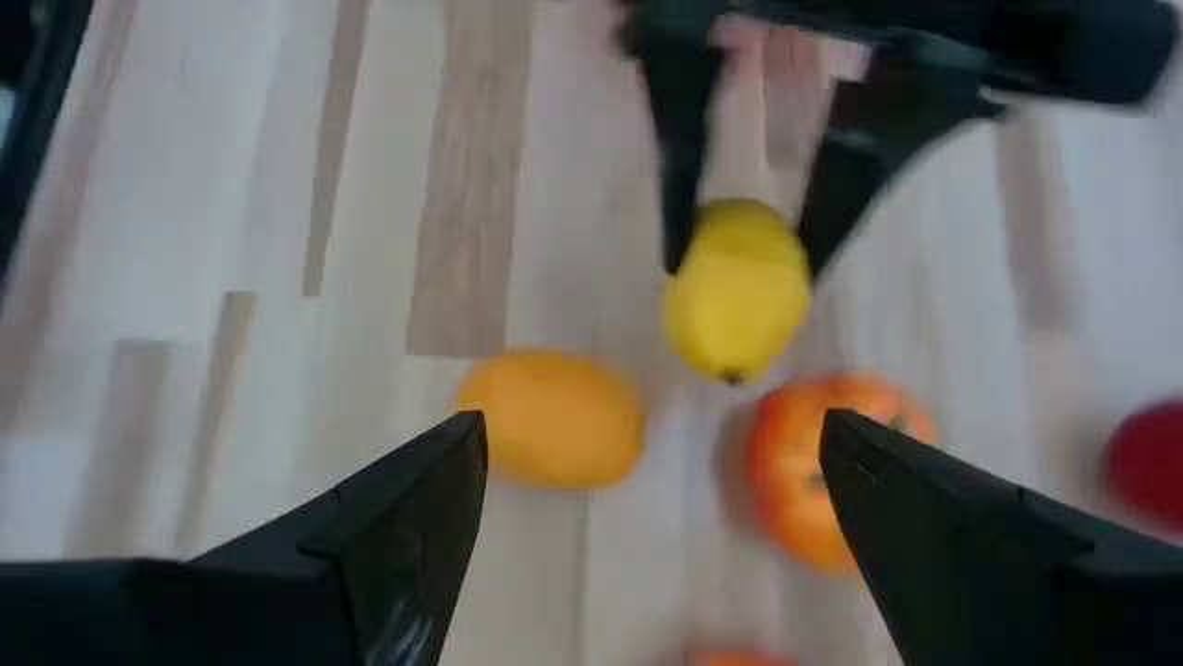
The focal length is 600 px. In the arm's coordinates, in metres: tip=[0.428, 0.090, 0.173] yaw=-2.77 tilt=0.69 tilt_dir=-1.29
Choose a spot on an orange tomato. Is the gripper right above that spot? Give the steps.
Orange tomato: at (786, 480)
Spot straight below the gripper: (594, 500)
Error right in the picture ~ 0.071 m
Error up in the picture ~ 0.006 m
Picture right, in the arm's axes = (cos(yaw), sin(yaw)) = (cos(-2.77), sin(-2.77)) = (-0.932, -0.363)
Picture up, in the arm's axes = (-sin(yaw), cos(yaw)) = (0.363, -0.932)
Move = error right * picture right + error up * picture up = 0.071 * (-0.932, -0.363) + 0.006 * (0.363, -0.932) = (-0.064, -0.031) m
New position = tip + move = (0.428, 0.090) + (-0.064, -0.031) = (0.364, 0.059) m
Length of the move = sqrt((-0.064)**2 + (-0.031)**2) = 0.071 m
Lined up (within 0.02 m)? 0.071 >= 0.02, so no
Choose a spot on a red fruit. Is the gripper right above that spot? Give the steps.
Red fruit: at (1143, 456)
Spot straight below the gripper: (594, 500)
Error right in the picture ~ 0.238 m
Error up in the picture ~ 0.018 m
Picture right, in the arm's axes = (cos(yaw), sin(yaw)) = (cos(-2.77), sin(-2.77)) = (-0.932, -0.363)
Picture up, in the arm's axes = (-sin(yaw), cos(yaw)) = (0.363, -0.932)
Move = error right * picture right + error up * picture up = 0.238 * (-0.932, -0.363) + 0.018 * (0.363, -0.932) = (-0.215, -0.103) m
New position = tip + move = (0.428, 0.090) + (-0.215, -0.103) = (0.213, -0.013) m
Length of the move = sqrt((-0.215)**2 + (-0.103)**2) = 0.238 m
Lined up (within 0.02 m)? 0.238 >= 0.02, so no
